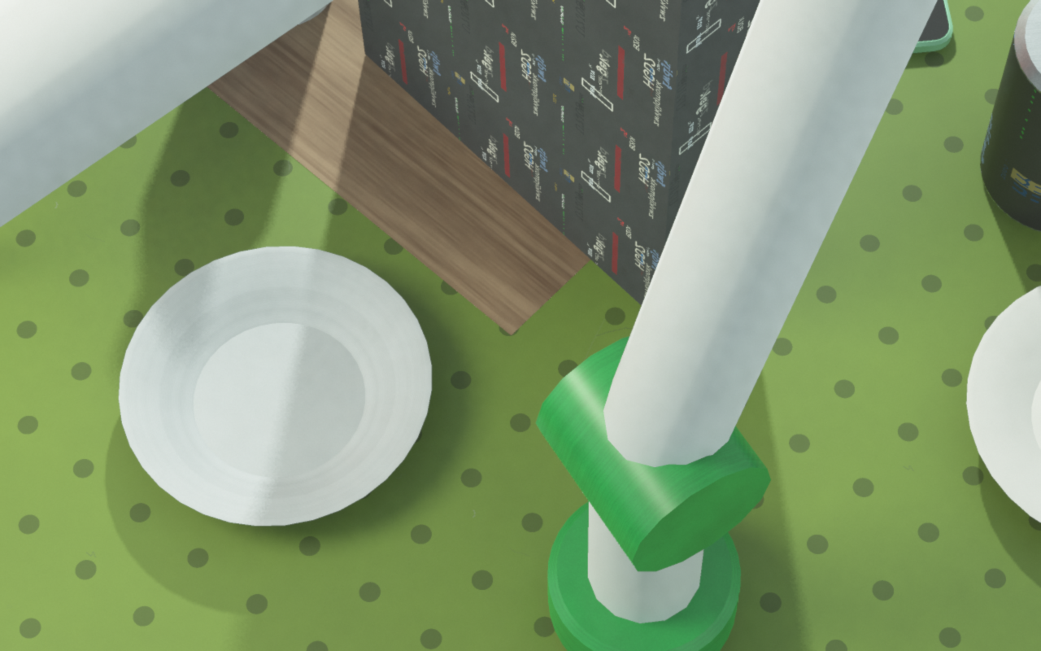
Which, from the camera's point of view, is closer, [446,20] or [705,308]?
[705,308]

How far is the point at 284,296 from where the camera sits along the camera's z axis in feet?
3.68

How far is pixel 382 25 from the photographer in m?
1.15

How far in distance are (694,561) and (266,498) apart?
205 millimetres

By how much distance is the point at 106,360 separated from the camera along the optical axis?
111.8 cm

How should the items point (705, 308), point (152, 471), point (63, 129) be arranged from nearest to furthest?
1. point (63, 129)
2. point (705, 308)
3. point (152, 471)

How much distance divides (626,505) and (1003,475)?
244mm

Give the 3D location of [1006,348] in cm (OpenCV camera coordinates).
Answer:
(22.1, 1.1, 109.7)

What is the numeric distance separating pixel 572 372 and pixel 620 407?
3.6cm

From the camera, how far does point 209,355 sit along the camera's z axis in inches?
43.83

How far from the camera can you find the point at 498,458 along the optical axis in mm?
1091

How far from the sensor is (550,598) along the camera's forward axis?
102.7cm

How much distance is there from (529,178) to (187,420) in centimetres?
19.5

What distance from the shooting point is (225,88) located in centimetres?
118.8

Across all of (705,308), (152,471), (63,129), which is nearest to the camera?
(63,129)

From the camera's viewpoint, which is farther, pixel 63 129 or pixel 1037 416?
pixel 1037 416

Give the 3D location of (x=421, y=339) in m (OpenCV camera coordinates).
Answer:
(-0.045, 0.006, 1.096)

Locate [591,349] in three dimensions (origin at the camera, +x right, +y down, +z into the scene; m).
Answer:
(0.033, 0.011, 1.116)

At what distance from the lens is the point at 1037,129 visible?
107.4cm

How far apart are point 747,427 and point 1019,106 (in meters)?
0.19

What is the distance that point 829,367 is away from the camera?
111.0 cm

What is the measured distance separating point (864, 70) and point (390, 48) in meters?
0.48
